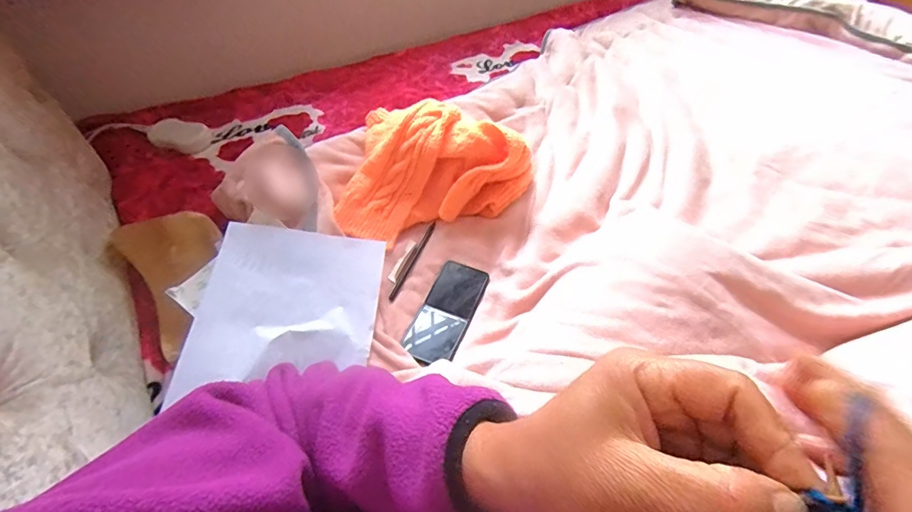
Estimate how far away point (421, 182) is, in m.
0.65
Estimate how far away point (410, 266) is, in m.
0.68
